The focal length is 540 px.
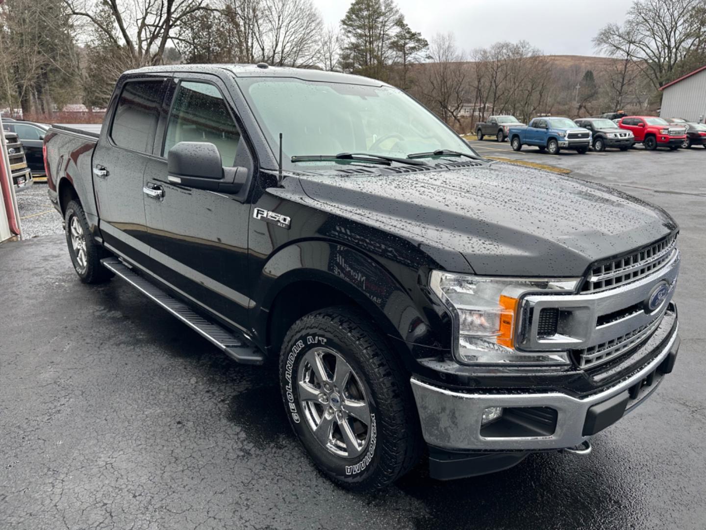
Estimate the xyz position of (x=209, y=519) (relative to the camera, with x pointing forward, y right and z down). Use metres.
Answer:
(2.34, -0.61, 1.09)

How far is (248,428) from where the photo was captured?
9.97ft

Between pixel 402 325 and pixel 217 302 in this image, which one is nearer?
pixel 402 325

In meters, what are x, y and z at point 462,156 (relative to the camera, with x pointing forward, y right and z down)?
(3.54, 0.71, -0.71)

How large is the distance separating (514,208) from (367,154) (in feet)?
3.47

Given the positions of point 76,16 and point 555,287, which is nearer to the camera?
point 555,287

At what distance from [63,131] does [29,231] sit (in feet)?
11.6

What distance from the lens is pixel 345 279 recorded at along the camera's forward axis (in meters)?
2.26

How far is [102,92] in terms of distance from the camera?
41375 mm

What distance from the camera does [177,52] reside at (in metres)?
38.2

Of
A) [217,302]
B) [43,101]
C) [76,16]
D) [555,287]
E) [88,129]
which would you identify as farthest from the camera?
[43,101]

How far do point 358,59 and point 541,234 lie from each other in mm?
55918

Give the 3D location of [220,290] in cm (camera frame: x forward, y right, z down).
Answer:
(316, -77, 15)

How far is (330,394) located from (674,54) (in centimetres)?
6849

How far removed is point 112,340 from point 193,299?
47.6 inches

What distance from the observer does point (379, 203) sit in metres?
2.33

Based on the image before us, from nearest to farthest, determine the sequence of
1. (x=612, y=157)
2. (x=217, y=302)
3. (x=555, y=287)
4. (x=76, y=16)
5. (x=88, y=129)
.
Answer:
(x=555, y=287) < (x=217, y=302) < (x=88, y=129) < (x=612, y=157) < (x=76, y=16)

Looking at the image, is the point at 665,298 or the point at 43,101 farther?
the point at 43,101

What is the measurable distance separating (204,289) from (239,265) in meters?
0.52

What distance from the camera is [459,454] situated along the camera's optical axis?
6.95 ft

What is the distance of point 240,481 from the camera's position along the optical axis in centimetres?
259

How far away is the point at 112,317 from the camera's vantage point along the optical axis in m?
4.72

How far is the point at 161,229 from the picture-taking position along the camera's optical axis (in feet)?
11.8
